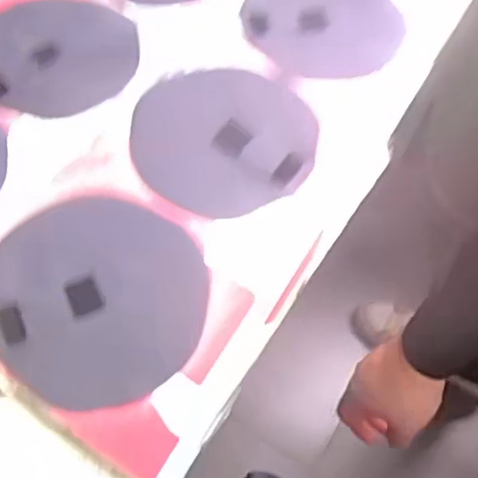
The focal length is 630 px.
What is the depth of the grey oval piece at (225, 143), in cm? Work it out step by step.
Edges: (129, 141), (318, 141)
Physical size: about 14.6 cm
Size in the image = 318 - 129 = 189 px
Depth = focal length * physical size / size in the image = 630 * 14.6 / 189 = 48.7 cm
